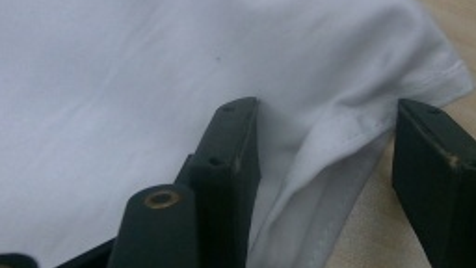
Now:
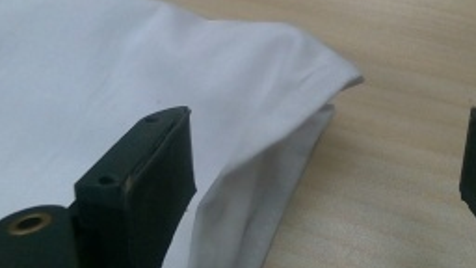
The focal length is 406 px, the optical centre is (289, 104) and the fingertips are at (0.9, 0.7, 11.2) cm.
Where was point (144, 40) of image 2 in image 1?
out of view
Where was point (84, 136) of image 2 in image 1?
[118, 87]
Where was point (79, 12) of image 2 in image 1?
out of view
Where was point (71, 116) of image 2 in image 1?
[102, 57]
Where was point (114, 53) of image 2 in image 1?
out of view
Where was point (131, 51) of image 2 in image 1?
out of view
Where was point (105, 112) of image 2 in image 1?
[147, 58]
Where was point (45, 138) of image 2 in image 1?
[65, 81]
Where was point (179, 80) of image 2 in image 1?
[250, 38]
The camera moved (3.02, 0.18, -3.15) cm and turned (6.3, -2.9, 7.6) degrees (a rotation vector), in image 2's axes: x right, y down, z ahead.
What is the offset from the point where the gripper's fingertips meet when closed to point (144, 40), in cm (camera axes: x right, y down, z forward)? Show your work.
In image 1: out of view, so can't triangulate
Depth ≈ 14.0 cm
Right of the camera = (x - centre x) · depth / focal length = (144 - 289) · 14.0 / 406 = -5.0 cm
Down from the camera = (y - centre y) · depth / focal length = (40 - 104) · 14.0 / 406 = -2.2 cm
Offset = (right, down, depth) - fingertips = (-5.0, -2.2, 14.0) - (0.9, 0.7, 11.2) = (-5.9, -2.9, 2.8) cm
Would closing now pinch that exact spot? no
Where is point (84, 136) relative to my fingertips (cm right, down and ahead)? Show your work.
In image 1: (118, 87)
Lens distortion: small
Corrected for the turn = (118, 87) rotated by (-6.3, 2.9, -7.6) degrees = (143, 153)
Disparity in x = 143 - 84 = 59 px
Pixels from centre = 143 - 289 = -146 px
Depth = (focal length · move right - pixels from centre · move ahead) / disparity = (406 · 3.02 - (-146) · (-3.15)) / 59 = (1226.12 - 459.9) / 59 = 766.22 / 59 = 13.0 cm
Right of the camera = (x - centre x) · depth / focal length = (84 - 289) · 13.0 / 406 = -6.6 cm
Down from the camera = (y - centre y) · depth / focal length = (136 - 104) · 13.0 / 406 = 1.0 cm
Offset = (right, down, depth) - fingertips = (-6.6, 1.0, 13.0) - (0.9, 0.7, 11.2) = (-7.5, 0.3, 1.8) cm
Would closing now pinch that exact spot? no
